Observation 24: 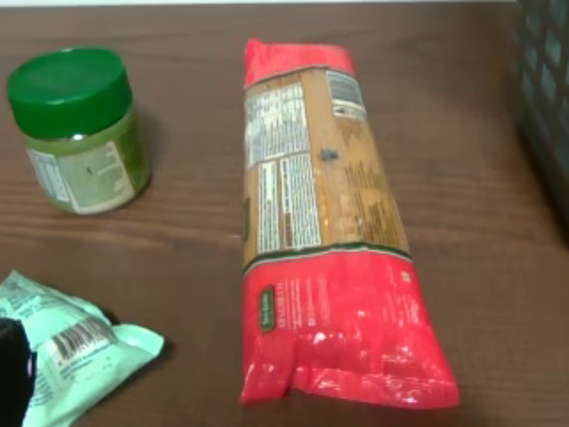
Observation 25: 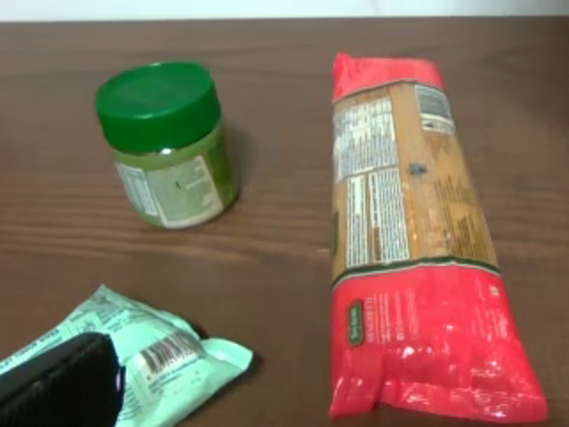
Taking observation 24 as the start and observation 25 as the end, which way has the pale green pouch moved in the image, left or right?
right
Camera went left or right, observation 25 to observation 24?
right
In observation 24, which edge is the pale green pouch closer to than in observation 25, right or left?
left
